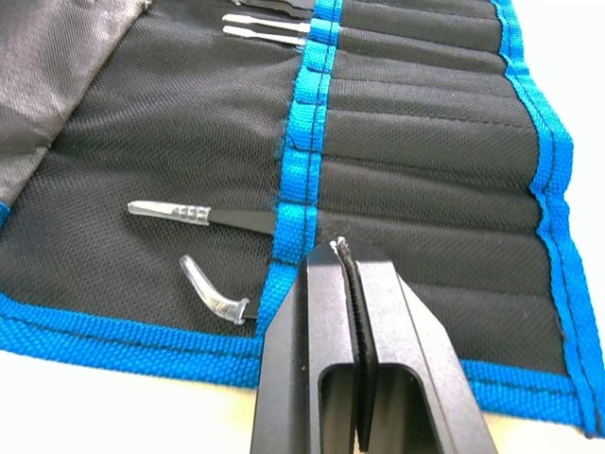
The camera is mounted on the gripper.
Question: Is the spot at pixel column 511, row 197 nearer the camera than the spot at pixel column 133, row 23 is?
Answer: Yes

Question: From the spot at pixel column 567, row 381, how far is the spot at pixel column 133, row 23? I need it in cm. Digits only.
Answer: 19.2

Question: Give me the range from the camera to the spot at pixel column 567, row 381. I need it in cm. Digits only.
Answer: 8.8

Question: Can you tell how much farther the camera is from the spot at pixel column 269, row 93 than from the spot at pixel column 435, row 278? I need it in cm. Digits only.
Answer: 2.9

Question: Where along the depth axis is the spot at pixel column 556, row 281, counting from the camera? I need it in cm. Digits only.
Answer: 10.2

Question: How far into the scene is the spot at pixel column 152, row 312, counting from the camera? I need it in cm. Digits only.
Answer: 9.6

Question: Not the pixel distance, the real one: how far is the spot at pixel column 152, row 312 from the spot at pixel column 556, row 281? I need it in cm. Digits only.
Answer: 11.0

